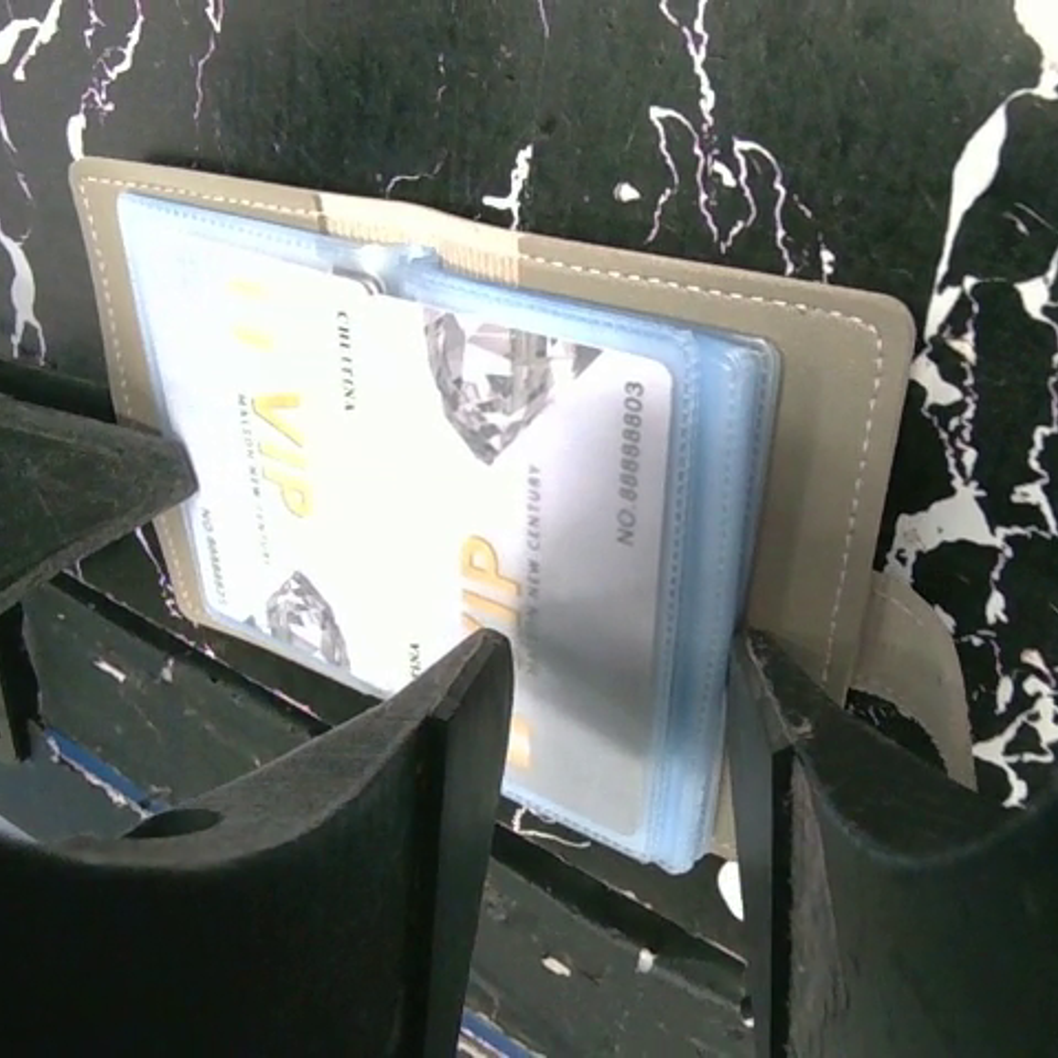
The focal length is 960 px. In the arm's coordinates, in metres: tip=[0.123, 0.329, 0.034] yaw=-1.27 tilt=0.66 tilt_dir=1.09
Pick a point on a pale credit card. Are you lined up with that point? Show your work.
Pale credit card: pixel (424, 441)
Going straight down, the gripper lands at: (629, 636)
Offset right in the image ~ -0.039 m
Offset up in the image ~ 0.026 m
Image right, in the arm's axes = (cos(yaw), sin(yaw)) = (cos(-1.27), sin(-1.27)) = (0.296, -0.955)
Image up, in the arm's axes = (-sin(yaw), cos(yaw)) = (0.955, 0.296)
Move = offset right * image right + offset up * image up = -0.039 * (0.296, -0.955) + 0.026 * (0.955, 0.296) = (0.013, 0.045) m
Goal = tip + move = (0.123, 0.329) + (0.013, 0.045) = (0.136, 0.374) m
Length of the move = sqrt(0.013**2 + 0.045**2) = 0.047 m
Lined up (within 0.02 m)? 0.047 >= 0.02, so no
